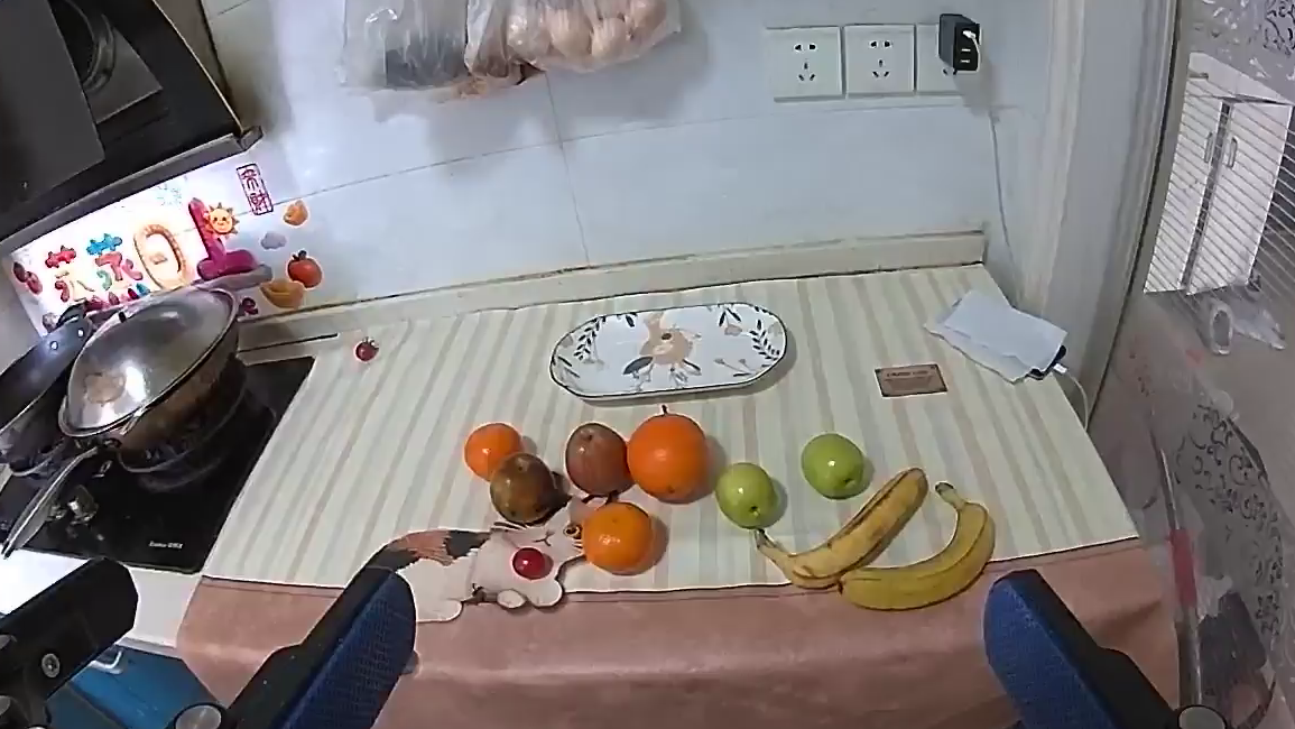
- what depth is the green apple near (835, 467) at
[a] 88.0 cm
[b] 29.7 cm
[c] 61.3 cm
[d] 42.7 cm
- c
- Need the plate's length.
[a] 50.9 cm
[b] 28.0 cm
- b
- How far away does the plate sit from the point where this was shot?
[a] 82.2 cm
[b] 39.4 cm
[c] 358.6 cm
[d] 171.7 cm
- a
